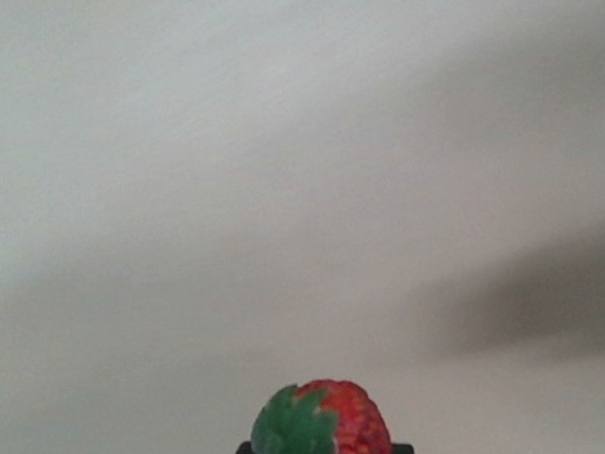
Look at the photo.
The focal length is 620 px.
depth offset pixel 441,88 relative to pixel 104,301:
-77 millimeters.
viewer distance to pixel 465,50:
204 millimeters.
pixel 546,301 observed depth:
220 millimeters.
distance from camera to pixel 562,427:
234 millimeters.
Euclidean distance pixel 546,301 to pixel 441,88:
87 millimeters.
